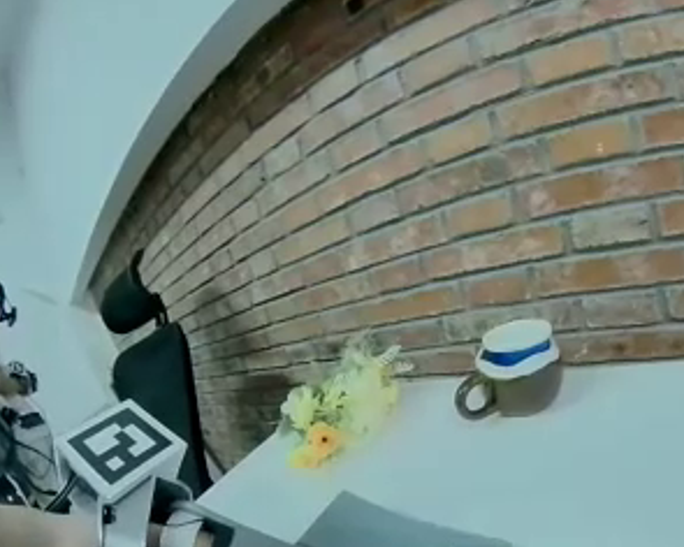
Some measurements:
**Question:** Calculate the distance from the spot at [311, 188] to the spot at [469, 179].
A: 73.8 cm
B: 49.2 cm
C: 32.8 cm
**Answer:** C

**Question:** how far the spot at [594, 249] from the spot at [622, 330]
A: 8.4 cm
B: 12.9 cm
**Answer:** B

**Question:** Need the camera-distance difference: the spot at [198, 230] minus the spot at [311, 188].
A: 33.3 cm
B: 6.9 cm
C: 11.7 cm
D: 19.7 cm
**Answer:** A

